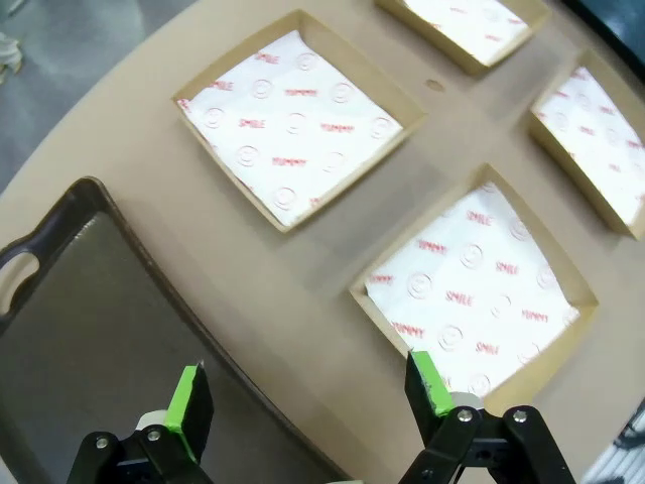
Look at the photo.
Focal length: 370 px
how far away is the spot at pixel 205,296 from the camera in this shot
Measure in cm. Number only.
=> 25.2
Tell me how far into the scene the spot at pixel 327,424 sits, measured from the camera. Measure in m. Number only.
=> 0.236
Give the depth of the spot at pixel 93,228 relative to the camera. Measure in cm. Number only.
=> 26.2
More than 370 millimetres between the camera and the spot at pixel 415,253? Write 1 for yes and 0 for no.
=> 0
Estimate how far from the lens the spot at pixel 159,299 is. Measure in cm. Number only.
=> 25.1
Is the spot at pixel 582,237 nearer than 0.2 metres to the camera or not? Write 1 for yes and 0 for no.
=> 0
